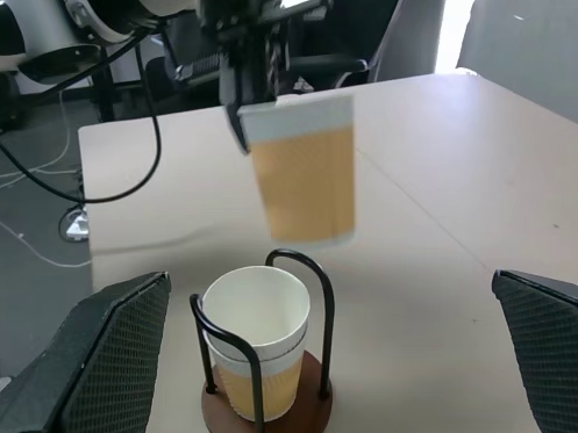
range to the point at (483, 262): 0.478 metres
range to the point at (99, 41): 0.366 metres
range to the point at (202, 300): 0.280 metres
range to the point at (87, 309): 0.076 metres
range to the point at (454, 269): 0.469 metres
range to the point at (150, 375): 0.085 metres
